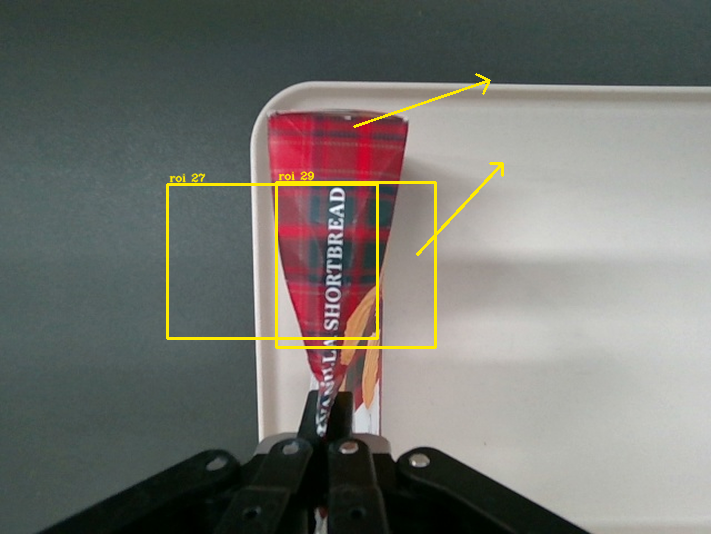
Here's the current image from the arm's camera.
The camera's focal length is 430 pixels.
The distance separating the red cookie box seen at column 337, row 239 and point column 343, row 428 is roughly 58 mm.
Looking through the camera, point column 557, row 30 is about 233 mm away.
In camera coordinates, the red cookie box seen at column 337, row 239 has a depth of 126 mm.
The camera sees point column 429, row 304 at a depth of 248 mm.
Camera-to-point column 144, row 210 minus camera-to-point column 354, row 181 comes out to 114 mm.
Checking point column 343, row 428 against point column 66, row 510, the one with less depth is point column 343, row 428.
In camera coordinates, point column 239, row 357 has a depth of 251 mm.
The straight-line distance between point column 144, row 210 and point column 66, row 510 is 188 mm.
